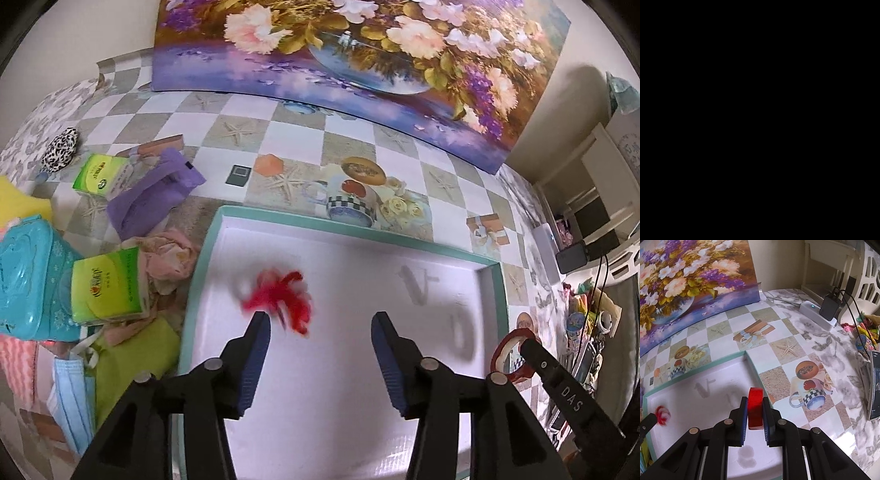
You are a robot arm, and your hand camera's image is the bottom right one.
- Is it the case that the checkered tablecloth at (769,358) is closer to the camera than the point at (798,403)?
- Nope
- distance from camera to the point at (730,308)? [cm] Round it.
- 33 centimeters
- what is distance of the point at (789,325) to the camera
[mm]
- 284 millimeters
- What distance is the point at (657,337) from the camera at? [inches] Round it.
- 11 inches
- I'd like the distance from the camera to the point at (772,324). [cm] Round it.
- 28 centimeters
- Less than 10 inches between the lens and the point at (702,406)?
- Yep
